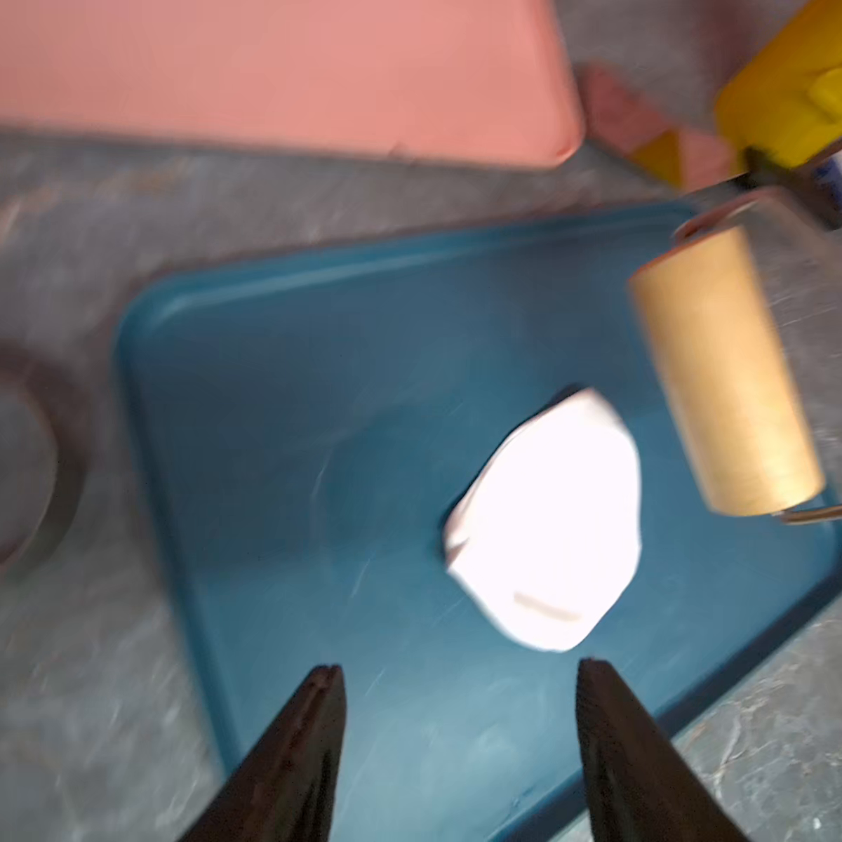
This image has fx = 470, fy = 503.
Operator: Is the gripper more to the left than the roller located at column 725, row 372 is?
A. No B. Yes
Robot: B
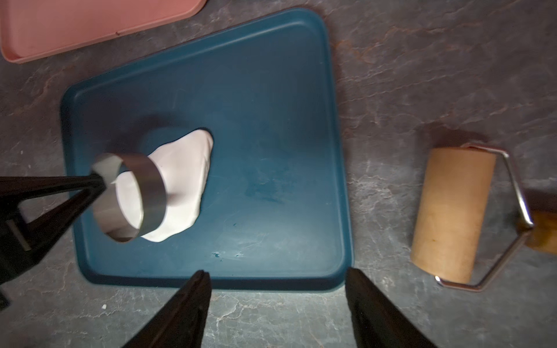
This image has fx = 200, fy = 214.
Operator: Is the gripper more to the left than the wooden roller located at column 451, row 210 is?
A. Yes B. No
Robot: A
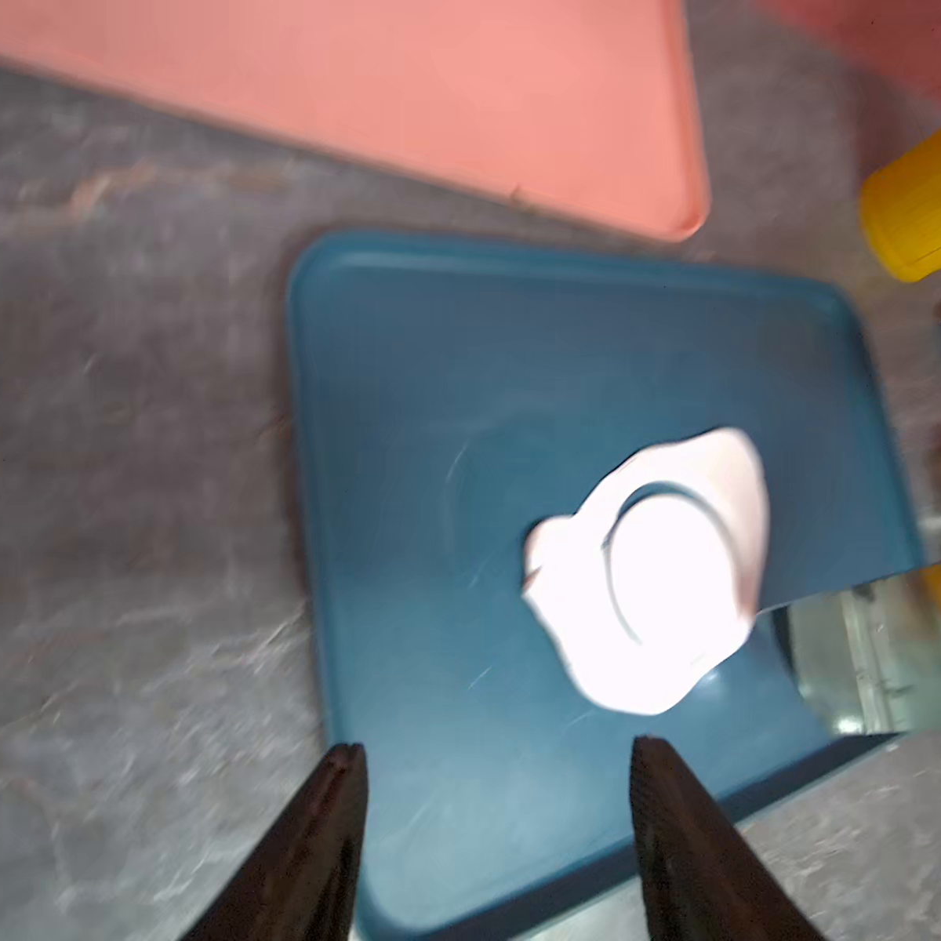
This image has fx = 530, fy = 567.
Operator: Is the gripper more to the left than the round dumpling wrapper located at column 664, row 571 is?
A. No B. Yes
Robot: B
